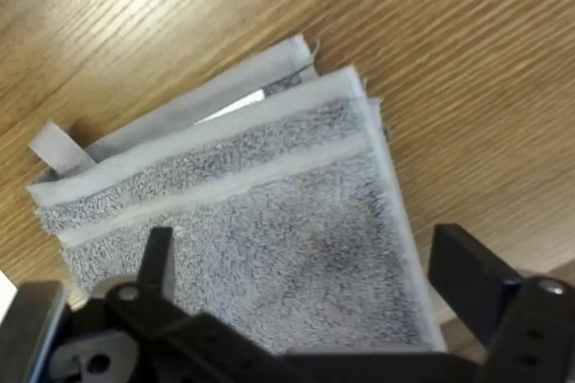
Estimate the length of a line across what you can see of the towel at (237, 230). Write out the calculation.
Actual span ≈ 19.6 cm
Edges: (73, 277), (398, 186)
Apparent span = √((398 - 73)² + (277 - 186)²) = 337 px
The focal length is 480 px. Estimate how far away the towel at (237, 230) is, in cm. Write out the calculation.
Depth = focal length · actual span / apparent span = 480 · 19.6 / 337 = 27.9 cm
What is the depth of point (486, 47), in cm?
23.4
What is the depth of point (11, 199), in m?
0.288
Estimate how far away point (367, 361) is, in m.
0.093
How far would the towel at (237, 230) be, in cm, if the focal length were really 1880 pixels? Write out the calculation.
Depth = focal length · actual span / apparent span = 1880 · 19.6 / 337 = 109.3 cm
